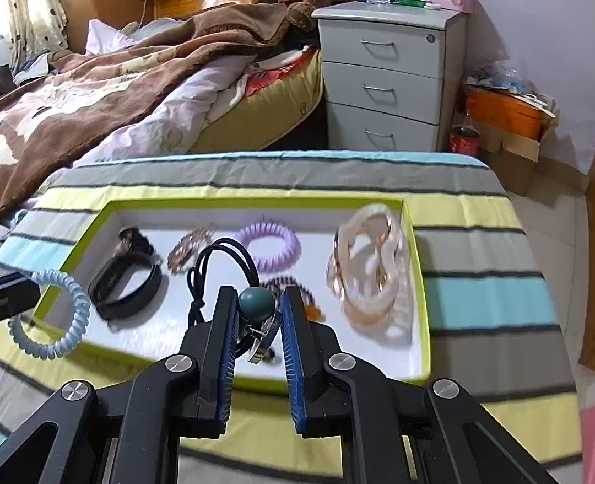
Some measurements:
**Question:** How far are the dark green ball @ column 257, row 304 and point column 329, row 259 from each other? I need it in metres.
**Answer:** about 0.159 m

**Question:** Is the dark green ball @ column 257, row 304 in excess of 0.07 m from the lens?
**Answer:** yes

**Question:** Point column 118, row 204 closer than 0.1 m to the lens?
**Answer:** no

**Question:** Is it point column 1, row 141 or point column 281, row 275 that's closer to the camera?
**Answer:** point column 281, row 275

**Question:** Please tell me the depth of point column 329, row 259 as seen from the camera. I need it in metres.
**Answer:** about 0.270 m

